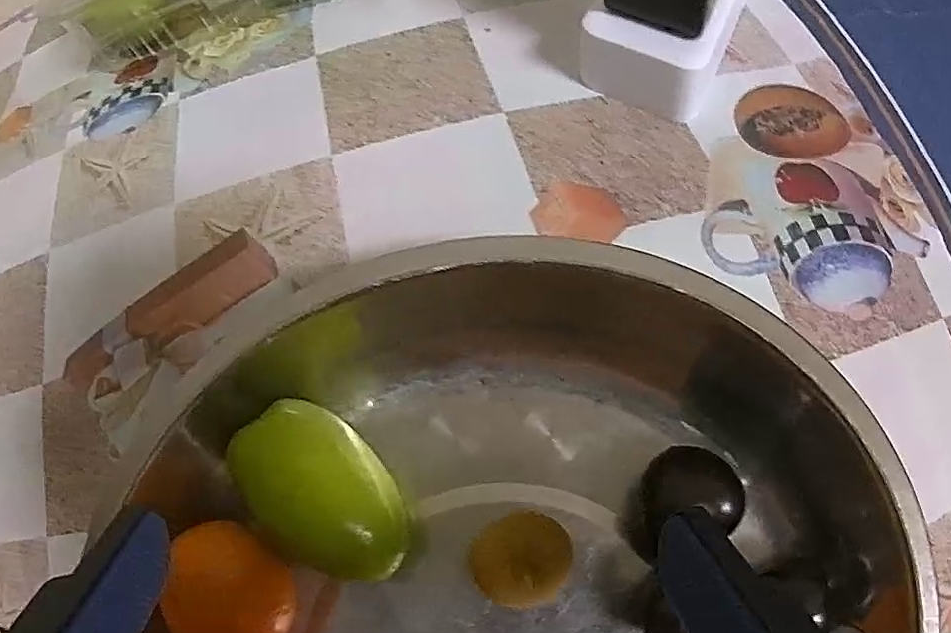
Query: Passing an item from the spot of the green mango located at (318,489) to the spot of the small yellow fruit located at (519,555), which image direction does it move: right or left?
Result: right
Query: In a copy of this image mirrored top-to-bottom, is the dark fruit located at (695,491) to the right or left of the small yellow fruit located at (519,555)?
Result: right
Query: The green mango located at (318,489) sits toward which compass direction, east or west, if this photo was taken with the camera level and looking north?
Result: west
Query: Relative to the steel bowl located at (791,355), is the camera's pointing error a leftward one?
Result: yes
